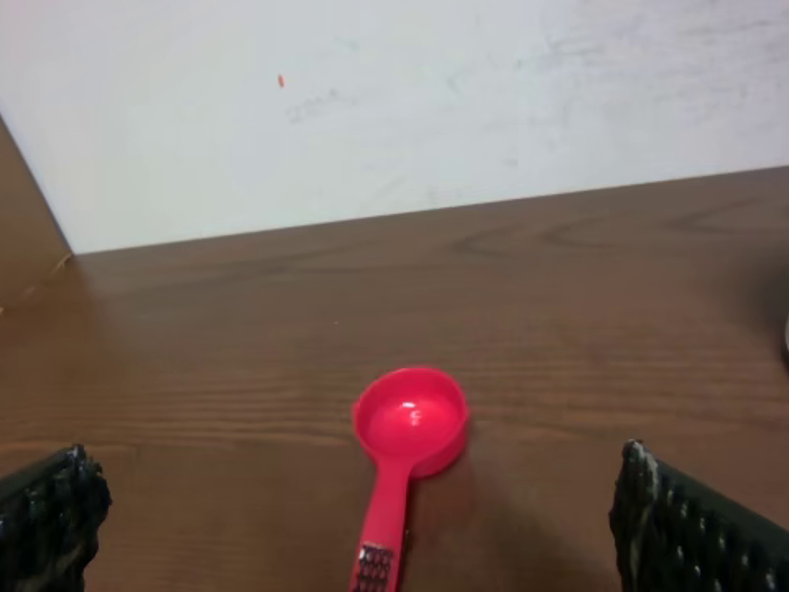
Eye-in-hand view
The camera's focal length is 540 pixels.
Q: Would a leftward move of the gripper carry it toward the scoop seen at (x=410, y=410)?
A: No
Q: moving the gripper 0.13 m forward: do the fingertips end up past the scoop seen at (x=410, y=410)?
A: No
